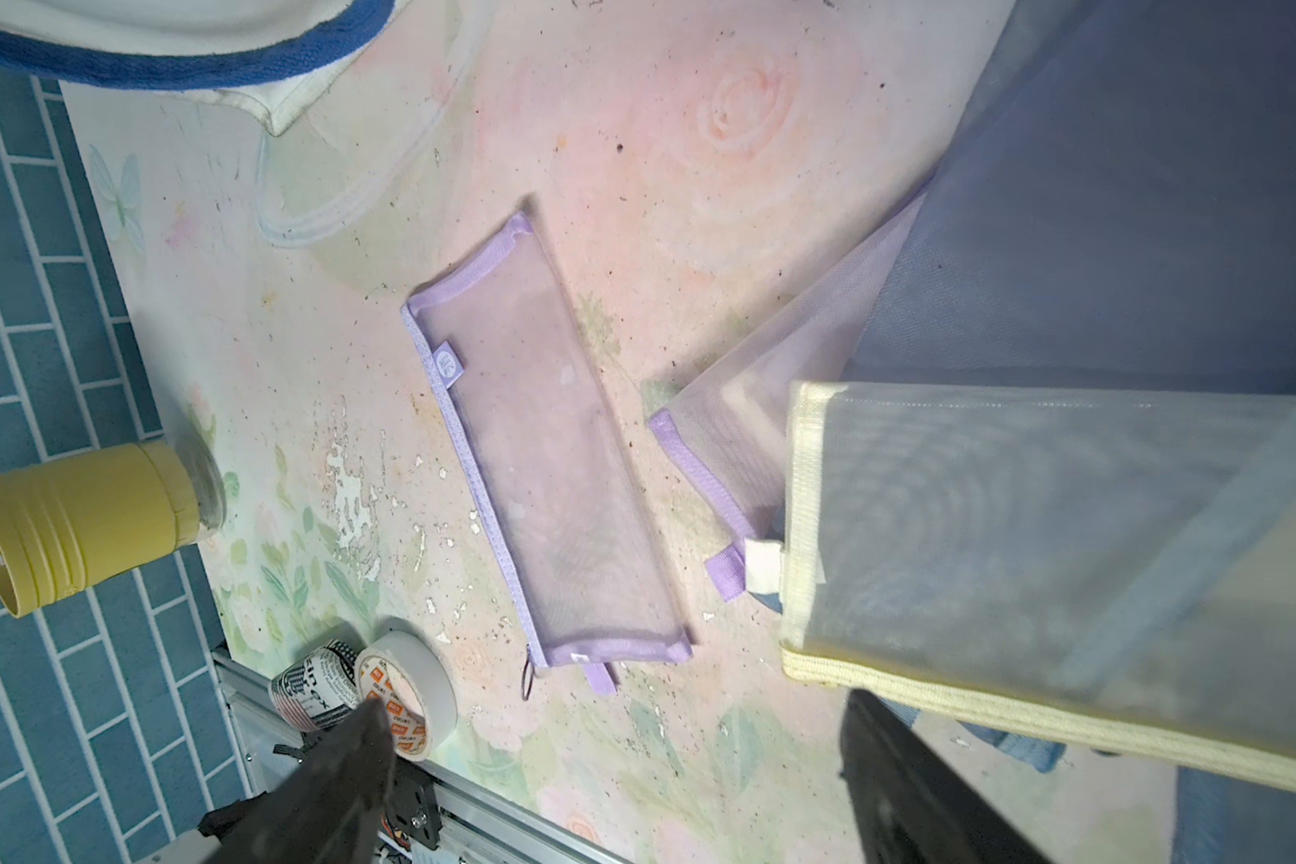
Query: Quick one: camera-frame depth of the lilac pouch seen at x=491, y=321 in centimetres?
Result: That's 30.3cm.
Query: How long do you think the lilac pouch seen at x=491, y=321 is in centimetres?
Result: Looks like 22.8cm.
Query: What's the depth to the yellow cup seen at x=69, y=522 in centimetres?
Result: Somewhere near 45.4cm.
